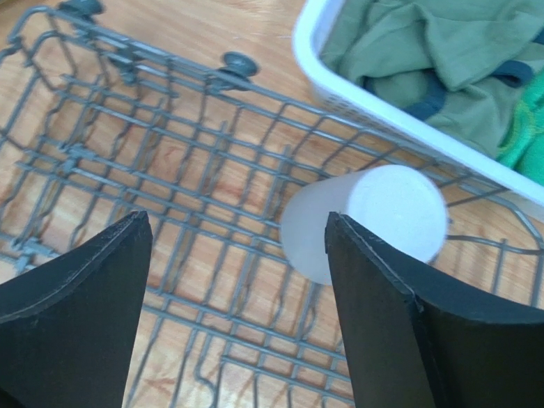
In image terms, is the cup left of the end effector? Reply YES or NO.
NO
If the end effector travels 31 millimetres straight along where it's pointed, does it stop short of the cup? Reply YES or NO.
YES
